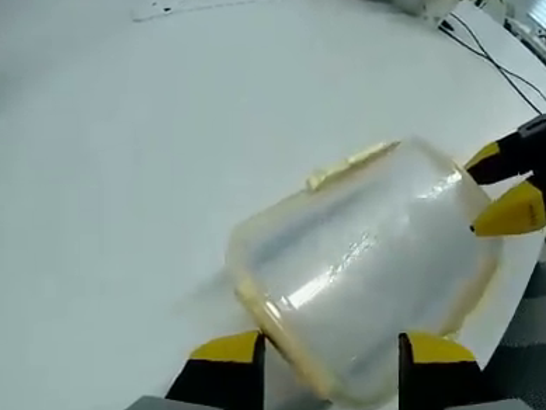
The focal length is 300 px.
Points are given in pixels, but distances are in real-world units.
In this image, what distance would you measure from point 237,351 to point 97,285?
13.6 centimetres

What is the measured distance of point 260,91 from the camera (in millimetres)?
296

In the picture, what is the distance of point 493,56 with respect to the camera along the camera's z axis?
0.611 metres

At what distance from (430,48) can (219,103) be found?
1.539ft

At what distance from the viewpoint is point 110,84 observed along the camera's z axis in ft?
0.874

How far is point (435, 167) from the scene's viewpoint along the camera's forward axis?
0.177 meters

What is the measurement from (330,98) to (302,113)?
0.152 feet

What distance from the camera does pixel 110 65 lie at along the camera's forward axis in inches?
11.14

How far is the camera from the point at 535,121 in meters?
0.160

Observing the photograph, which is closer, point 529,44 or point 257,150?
point 257,150

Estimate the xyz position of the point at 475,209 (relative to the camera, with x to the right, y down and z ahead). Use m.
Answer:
(0.135, 0.004, 0.167)

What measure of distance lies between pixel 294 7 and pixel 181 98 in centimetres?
31.1

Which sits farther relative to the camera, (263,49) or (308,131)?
(263,49)

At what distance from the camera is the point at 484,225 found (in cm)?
14.4

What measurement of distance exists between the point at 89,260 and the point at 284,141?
0.632 feet

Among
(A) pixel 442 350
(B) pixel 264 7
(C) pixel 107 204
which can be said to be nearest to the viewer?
(A) pixel 442 350

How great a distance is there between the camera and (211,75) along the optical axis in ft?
0.974

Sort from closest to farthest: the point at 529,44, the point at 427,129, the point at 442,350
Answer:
the point at 442,350 < the point at 427,129 < the point at 529,44

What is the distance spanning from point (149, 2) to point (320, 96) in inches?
13.61

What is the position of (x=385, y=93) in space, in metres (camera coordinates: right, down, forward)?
(0.140, -0.145, 0.343)

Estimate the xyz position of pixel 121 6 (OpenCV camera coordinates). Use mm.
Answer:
(-271, -313, 362)

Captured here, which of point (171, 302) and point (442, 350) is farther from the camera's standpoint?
point (171, 302)

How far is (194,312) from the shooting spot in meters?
0.180
